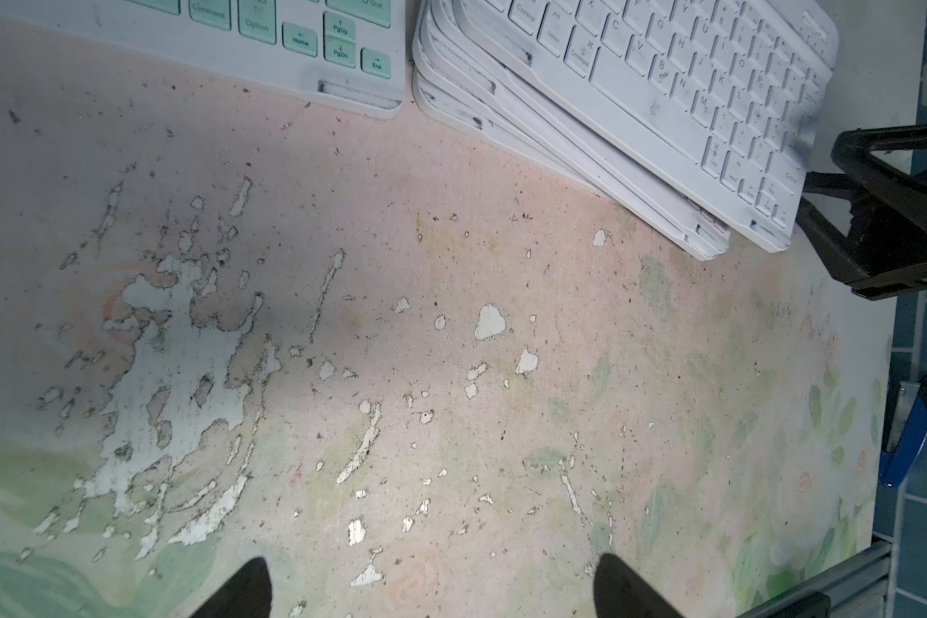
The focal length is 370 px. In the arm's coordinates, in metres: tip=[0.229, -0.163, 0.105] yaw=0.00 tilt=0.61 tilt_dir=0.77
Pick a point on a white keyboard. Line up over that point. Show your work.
White keyboard: pixel (697, 80)
Where the gripper would land: (349, 441)
Offset right in the picture ≈ 0.191 m
Offset up in the picture ≈ 0.183 m
Picture right, in the arm's axes = (cos(yaw), sin(yaw)) = (cos(0.00), sin(0.00)) = (1.000, 0.000)
Picture up, in the arm's axes = (-sin(yaw), cos(yaw)) = (0.000, 1.000)
Move = offset right * picture right + offset up * picture up = 0.191 * (1.000, 0.000) + 0.183 * (0.000, 1.000) = (0.191, 0.183) m
Goal = tip + move = (0.229, -0.163) + (0.191, 0.183) = (0.420, 0.020) m
Length of the move = sqrt(0.191^2 + 0.183^2) = 0.265 m
Lined up before moving (within 0.02 m)? 0.265 >= 0.02, so no
